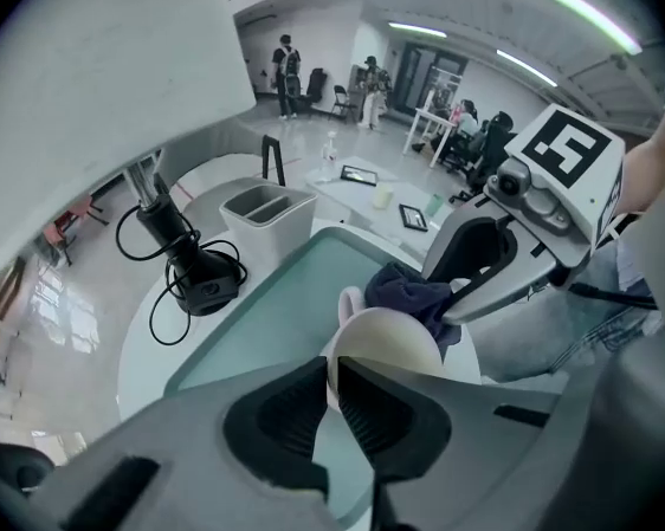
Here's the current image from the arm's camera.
- Can the camera see the cloth right now?
= Yes
- Do you see a white two-slot holder anywhere?
= Yes
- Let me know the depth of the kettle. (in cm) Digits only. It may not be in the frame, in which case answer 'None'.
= None
